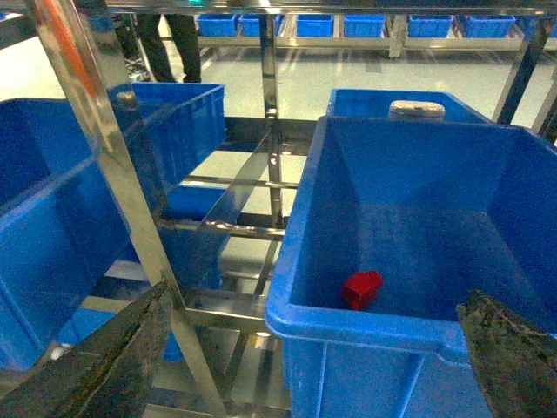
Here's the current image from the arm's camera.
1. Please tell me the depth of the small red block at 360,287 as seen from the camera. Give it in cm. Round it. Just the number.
45
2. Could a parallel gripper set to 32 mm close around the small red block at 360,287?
Nope
